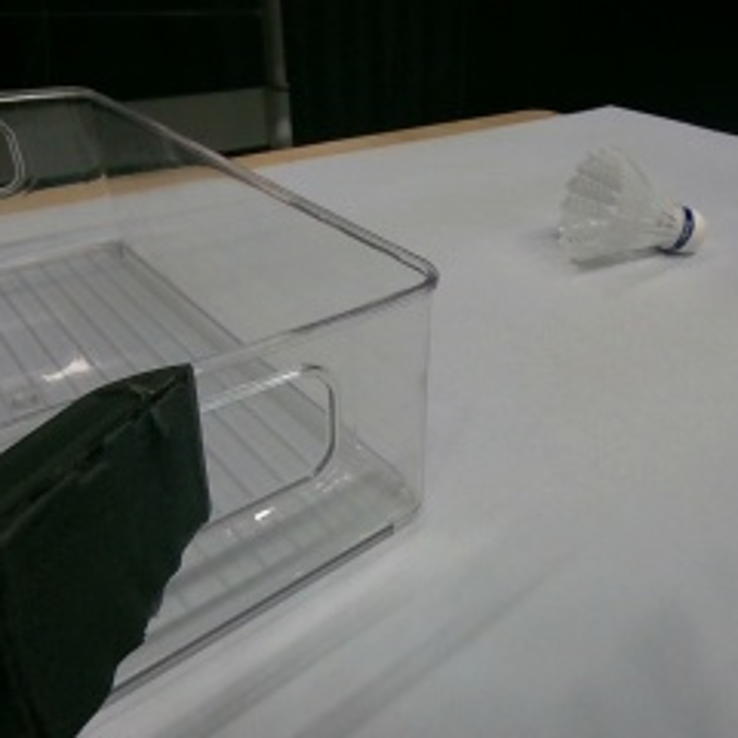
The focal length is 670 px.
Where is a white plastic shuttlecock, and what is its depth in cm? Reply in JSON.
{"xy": [616, 219], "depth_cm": 35.3}
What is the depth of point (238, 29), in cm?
168.0
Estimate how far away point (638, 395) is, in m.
0.265
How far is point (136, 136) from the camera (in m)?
0.279
